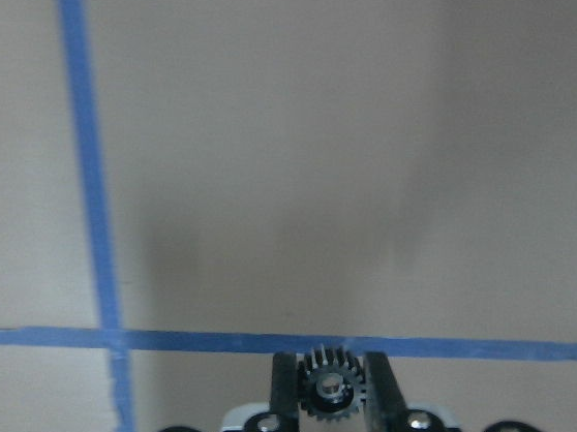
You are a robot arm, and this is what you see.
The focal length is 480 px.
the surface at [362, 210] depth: 22.1 cm.
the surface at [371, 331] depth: 23.8 cm.
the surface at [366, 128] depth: 21.1 cm.
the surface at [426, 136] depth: 21.2 cm.
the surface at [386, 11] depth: 19.7 cm.
